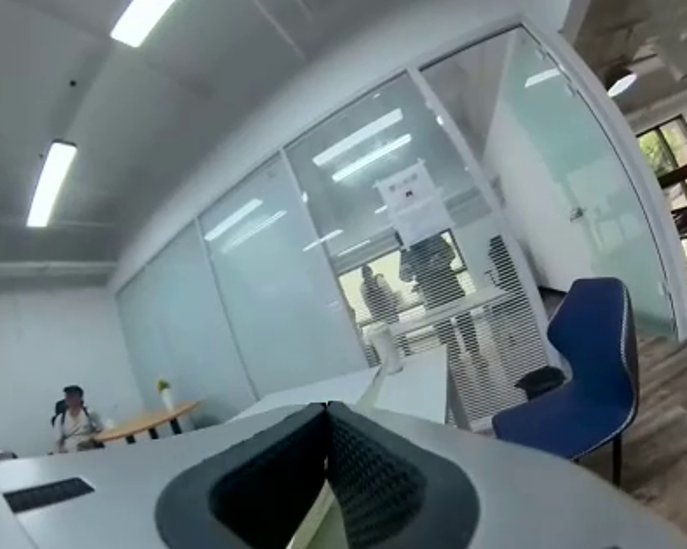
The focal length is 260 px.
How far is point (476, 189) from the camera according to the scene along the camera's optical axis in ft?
4.855

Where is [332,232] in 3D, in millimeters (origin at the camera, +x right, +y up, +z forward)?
(-77, 291, 1819)

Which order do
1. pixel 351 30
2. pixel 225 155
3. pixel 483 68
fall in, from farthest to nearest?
1. pixel 225 155
2. pixel 351 30
3. pixel 483 68

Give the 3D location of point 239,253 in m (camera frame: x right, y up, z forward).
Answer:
(-0.874, 0.177, 2.125)

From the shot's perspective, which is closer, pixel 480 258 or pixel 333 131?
pixel 480 258

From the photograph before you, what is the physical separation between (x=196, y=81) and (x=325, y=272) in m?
2.318

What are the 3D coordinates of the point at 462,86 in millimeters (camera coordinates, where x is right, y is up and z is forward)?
(824, 1269, 1502)

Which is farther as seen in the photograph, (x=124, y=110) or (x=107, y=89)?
(x=124, y=110)

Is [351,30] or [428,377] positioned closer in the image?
[428,377]

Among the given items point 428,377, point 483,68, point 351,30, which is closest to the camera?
point 428,377

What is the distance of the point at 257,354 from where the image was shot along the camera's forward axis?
206.6 centimetres

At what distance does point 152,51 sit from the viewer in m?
1.566

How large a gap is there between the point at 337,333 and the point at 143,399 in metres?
3.048

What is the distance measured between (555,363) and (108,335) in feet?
15.107

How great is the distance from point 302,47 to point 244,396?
3.114 m

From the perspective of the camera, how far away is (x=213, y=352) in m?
2.252

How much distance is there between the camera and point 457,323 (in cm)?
153.6

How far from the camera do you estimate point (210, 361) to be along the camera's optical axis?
2.277m

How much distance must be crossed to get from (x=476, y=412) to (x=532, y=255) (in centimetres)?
102.2

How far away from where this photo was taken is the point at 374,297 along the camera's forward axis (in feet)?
5.634

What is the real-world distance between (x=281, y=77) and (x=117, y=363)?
3867 millimetres

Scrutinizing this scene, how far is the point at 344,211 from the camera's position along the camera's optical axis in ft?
5.857

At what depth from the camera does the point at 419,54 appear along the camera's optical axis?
5.096 feet
